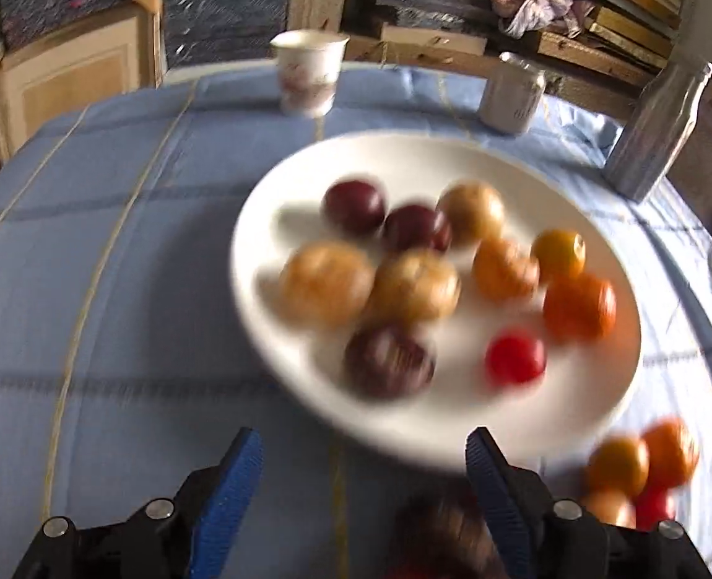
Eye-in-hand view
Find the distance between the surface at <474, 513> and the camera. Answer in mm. 136 mm
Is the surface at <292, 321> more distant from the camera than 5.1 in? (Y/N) Y
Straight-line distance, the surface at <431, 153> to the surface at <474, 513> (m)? 0.256 m
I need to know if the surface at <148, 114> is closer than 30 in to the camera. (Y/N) Y
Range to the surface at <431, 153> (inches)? 11.4 in
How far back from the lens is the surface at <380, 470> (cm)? 16.3 cm
